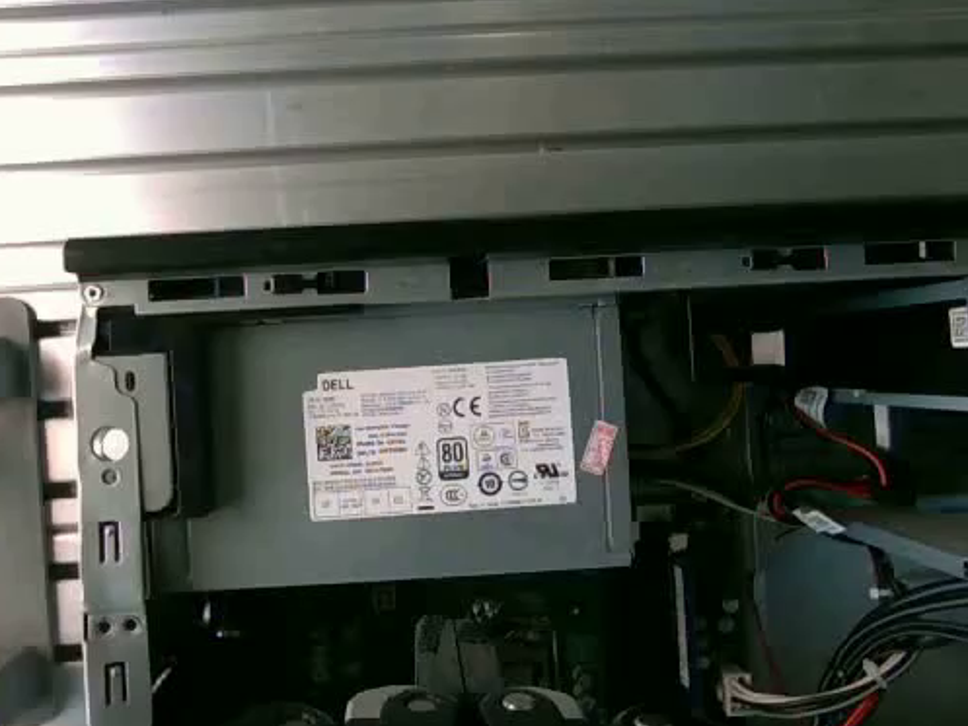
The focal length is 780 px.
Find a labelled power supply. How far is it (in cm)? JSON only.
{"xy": [411, 440], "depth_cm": 22.5}
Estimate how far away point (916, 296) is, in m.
0.26
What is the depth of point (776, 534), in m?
0.38
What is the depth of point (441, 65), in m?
0.38
